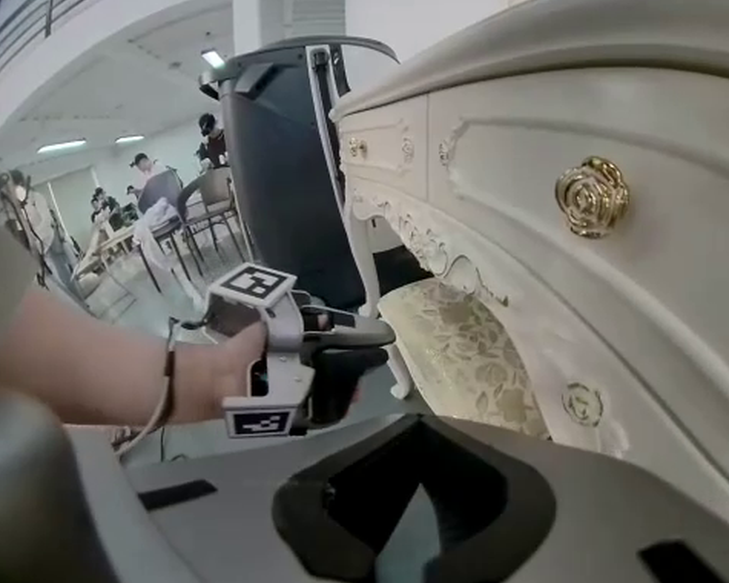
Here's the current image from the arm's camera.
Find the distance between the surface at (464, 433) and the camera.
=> 0.077 m
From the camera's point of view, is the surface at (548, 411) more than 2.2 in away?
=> yes
